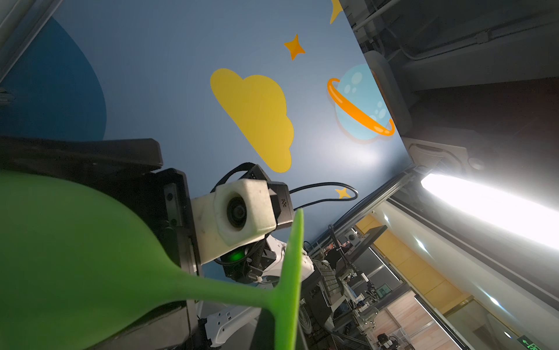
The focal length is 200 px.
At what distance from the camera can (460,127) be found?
222.9 centimetres

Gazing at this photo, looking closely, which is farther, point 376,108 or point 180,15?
point 376,108

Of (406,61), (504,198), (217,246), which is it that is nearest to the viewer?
(217,246)

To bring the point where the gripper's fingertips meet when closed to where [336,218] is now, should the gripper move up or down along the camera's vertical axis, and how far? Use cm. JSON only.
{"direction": "down", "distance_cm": 4.0}

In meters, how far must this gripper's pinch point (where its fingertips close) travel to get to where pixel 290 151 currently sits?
0.618

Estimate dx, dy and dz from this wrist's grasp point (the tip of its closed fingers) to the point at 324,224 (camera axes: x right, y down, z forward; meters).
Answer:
(0.205, 0.064, 0.717)

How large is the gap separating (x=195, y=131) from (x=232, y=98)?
15.0cm

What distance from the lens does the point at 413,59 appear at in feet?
7.594

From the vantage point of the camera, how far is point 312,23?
1.820 feet

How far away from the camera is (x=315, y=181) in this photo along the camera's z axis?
736 millimetres

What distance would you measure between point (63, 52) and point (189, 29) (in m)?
0.312

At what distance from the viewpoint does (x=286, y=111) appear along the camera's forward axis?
0.630 meters

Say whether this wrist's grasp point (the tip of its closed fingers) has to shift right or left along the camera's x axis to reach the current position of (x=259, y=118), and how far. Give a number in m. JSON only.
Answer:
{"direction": "left", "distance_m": 0.049}

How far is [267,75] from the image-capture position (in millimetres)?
585

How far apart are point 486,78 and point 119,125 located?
2712 mm

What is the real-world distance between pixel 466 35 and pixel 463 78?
0.428 metres

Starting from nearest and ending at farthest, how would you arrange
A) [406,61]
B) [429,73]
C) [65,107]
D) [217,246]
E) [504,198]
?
[217,246], [504,198], [65,107], [429,73], [406,61]

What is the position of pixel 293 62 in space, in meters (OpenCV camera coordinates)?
(0.053, -0.366, 0.583)

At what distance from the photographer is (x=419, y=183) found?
2.326 feet

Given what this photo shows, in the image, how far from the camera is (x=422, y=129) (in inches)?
98.65

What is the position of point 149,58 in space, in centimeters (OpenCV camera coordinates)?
(-33.6, -34.1, 52.5)

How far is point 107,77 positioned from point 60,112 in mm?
161

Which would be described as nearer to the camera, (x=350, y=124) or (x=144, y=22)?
(x=144, y=22)

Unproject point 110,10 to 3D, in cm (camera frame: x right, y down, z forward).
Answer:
(-40.0, -41.9, 48.1)

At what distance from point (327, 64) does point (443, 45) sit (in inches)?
100.51

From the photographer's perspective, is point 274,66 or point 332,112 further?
point 332,112

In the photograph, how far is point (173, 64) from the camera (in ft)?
1.766
